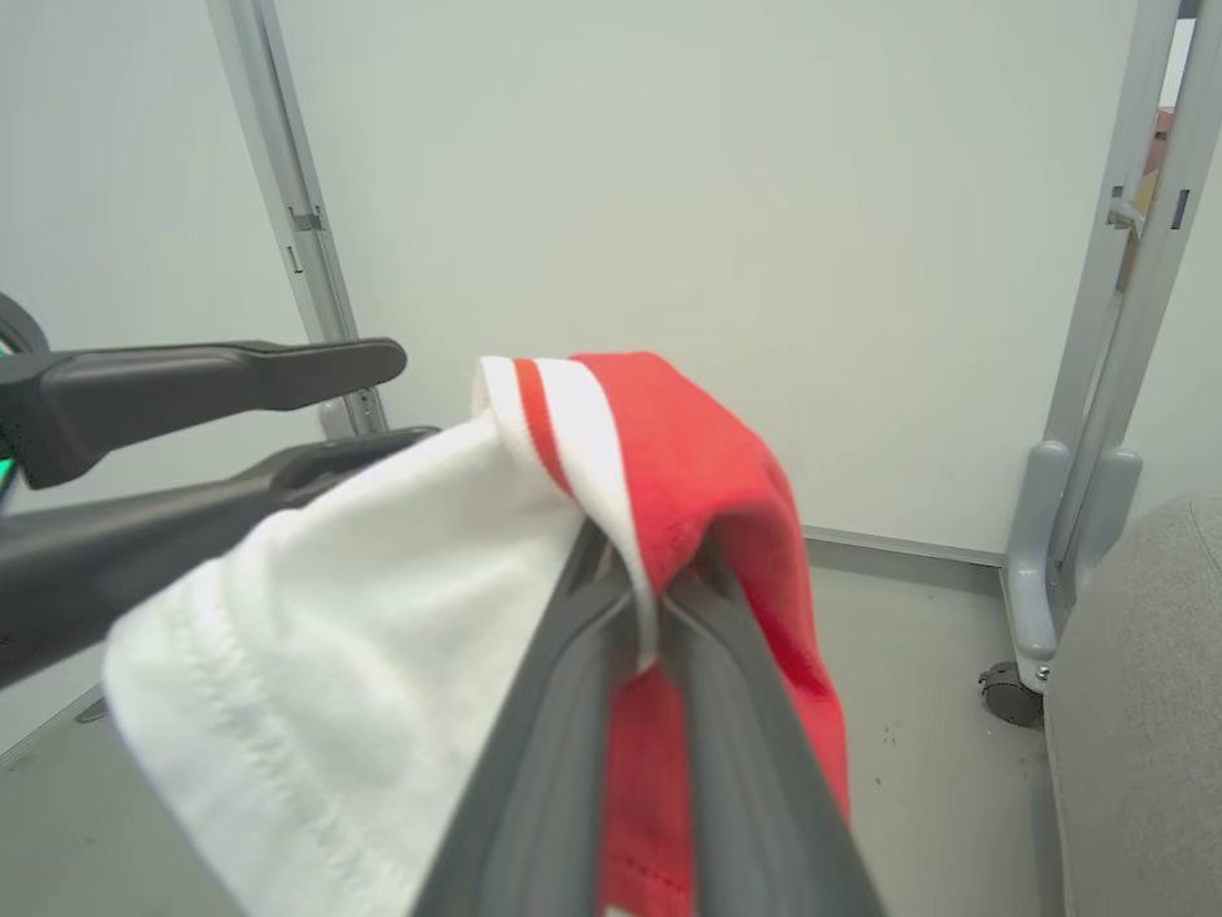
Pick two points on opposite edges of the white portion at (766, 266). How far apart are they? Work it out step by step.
Physical size ≈ 92.0 cm
Edge pixels: (345, 266), (1080, 266)
Size in pixels = 1080 - 345 = 735 px
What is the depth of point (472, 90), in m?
0.750
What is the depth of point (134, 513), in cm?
10.5
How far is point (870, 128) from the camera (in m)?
0.624
